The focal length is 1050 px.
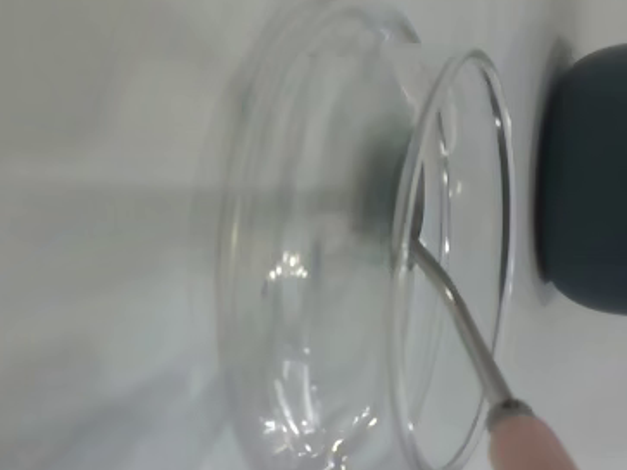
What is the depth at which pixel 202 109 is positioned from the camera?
0.151 meters

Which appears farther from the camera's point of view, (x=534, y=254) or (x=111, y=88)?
(x=534, y=254)

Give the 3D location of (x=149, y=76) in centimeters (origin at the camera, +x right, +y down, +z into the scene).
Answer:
(-2.1, -2.0, 13.8)

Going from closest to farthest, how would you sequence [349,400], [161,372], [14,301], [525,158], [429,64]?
1. [14,301]
2. [161,372]
3. [349,400]
4. [429,64]
5. [525,158]

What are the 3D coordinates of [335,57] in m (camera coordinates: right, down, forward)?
(0.004, -0.032, 0.193)

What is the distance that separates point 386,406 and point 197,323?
0.087 meters

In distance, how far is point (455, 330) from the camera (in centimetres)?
27.3

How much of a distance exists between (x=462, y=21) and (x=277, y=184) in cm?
11.2

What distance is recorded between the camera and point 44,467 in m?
0.121

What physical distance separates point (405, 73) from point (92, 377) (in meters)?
0.122

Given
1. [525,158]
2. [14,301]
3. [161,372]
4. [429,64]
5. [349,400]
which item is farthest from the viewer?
[525,158]

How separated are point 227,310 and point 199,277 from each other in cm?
1.0

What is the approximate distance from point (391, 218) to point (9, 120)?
0.390 feet

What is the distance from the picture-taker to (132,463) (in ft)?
0.452

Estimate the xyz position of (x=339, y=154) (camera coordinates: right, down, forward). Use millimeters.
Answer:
(5, -15, 196)

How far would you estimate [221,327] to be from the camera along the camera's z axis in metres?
0.159

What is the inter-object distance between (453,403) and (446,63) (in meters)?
0.089

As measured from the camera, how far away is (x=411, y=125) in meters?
0.231

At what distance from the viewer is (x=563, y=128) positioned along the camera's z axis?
0.349 metres

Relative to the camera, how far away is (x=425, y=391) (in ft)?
0.837

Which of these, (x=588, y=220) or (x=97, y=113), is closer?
(x=97, y=113)

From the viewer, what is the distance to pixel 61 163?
12.2 cm

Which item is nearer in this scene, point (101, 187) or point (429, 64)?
point (101, 187)
